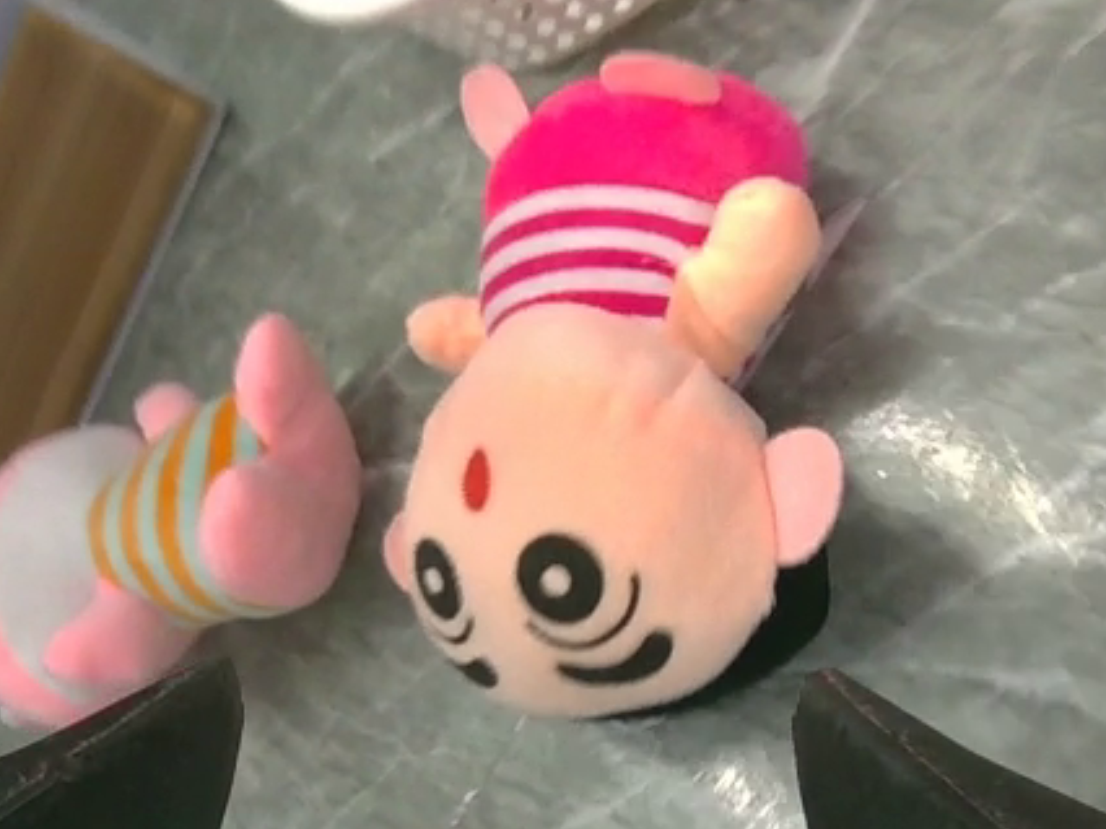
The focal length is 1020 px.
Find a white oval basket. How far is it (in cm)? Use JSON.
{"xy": [512, 3], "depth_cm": 30.3}
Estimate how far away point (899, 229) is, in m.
0.284
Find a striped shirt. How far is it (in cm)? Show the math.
Position in the image: (144, 513)
Edges: (171, 430), (183, 622)
Size in the image = √((183 - 171)² + (622 - 430)²) = 192 px
Actual size ≈ 6.6 cm
Depth = focal length × actual size / size in the image = 1020 × 6.6 / 192 = 35.1 cm
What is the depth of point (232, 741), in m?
0.147
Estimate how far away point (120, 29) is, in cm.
50.6
